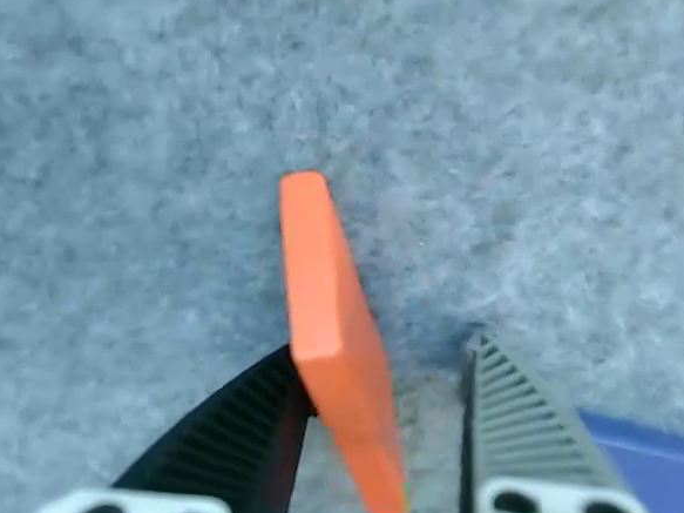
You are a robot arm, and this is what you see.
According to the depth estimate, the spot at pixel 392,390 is 12.3 centimetres from the camera.
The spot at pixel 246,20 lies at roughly 8.4 centimetres from the camera.
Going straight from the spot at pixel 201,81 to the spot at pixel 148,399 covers 7.3 centimetres.
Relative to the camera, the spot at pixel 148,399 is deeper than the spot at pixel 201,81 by 3.4 centimetres.
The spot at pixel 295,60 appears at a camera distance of 8.7 centimetres.
